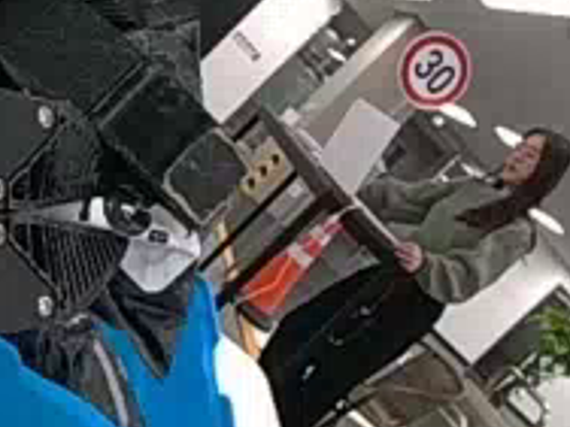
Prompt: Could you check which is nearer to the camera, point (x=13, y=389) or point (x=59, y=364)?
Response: point (x=13, y=389)

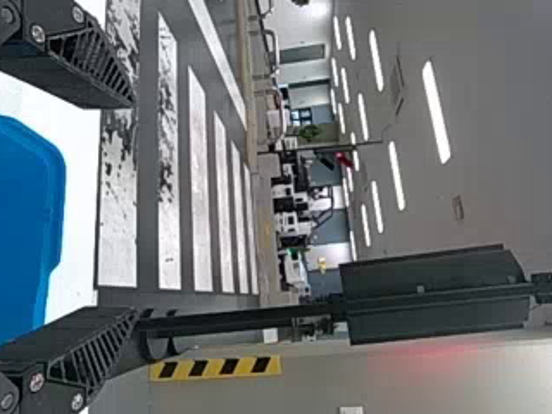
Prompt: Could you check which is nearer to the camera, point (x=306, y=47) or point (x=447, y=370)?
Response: point (x=447, y=370)

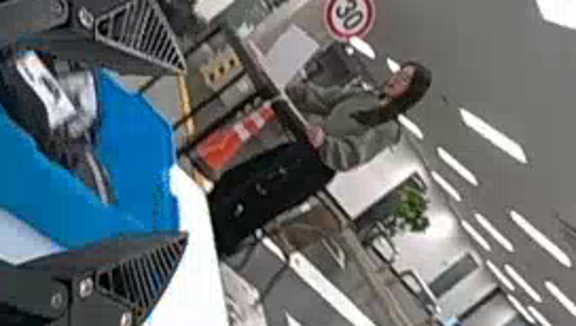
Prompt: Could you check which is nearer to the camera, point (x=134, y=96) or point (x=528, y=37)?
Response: point (x=134, y=96)

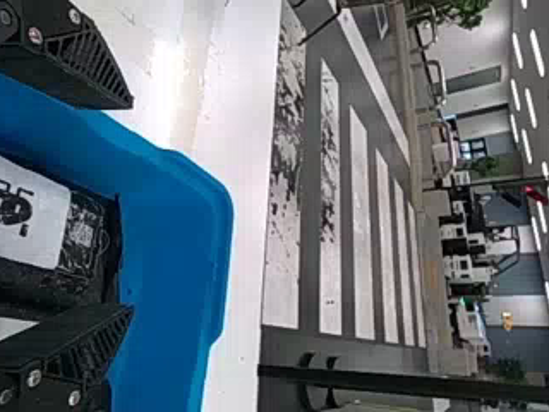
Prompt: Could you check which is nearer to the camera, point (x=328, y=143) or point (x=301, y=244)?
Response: point (x=301, y=244)

